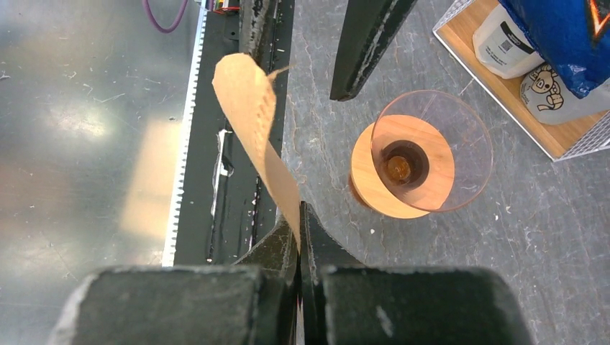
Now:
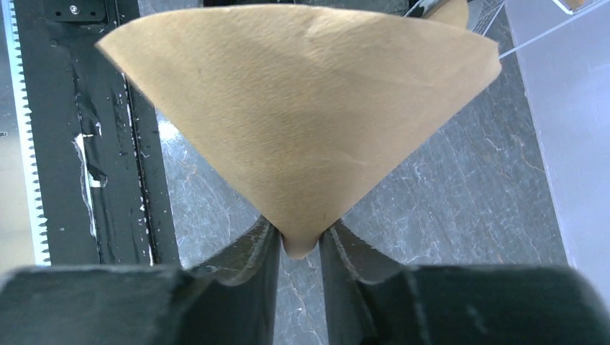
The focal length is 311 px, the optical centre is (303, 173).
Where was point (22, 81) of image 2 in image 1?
[195, 81]
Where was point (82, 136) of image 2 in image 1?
[224, 132]
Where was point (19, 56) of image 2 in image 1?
[199, 62]
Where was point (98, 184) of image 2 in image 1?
[226, 173]
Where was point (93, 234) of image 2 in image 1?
[212, 213]
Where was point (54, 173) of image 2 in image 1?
[198, 156]
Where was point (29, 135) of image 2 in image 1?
[189, 123]
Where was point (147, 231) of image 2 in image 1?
[252, 223]
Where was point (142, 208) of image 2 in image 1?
[254, 202]
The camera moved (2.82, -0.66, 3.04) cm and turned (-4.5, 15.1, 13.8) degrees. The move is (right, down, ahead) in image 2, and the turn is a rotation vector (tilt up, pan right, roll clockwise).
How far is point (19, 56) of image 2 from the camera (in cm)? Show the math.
Match in image 1: (199, 62)
Lens distortion: small
Without the rotation = (199, 62) rotated by (4.5, -15.1, -13.8) degrees = (59, 59)
Parallax in x = 59 - 19 = 40 px
Pixels from centre = 59 - 303 = -244 px
Depth = (focal length * move right - pixels from centre * move ahead) / parallax = (311 * 2.82 - (-244) * 3.04) / 40 = (877.02 - (-741.76)) / 40 = 1618.78 / 40 = 40.5 cm
